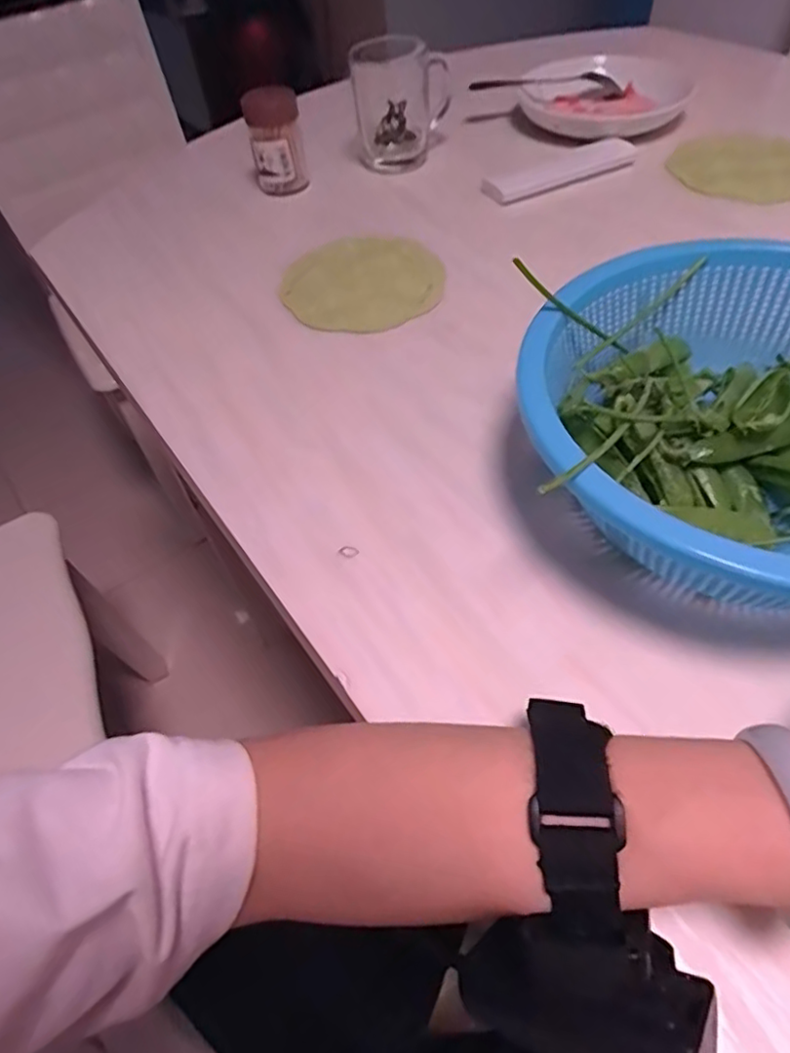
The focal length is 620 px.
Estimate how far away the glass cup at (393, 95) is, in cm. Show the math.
Edges: (397, 34), (397, 172)
Actual size ≈ 13.5 cm
Apparent size = 172 − 34 = 138 px
Distance = focal length × actual size / apparent size = 620 × 13.5 / 138 = 60.7 cm
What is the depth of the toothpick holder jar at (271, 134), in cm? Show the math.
Edges: (265, 86), (284, 196)
Actual size ≈ 10.5 cm
Apparent size = √((284 − 265)² + (196 − 86)²) = 112 px
Distance = focal length × actual size / apparent size = 620 × 10.5 / 112 = 58.1 cm
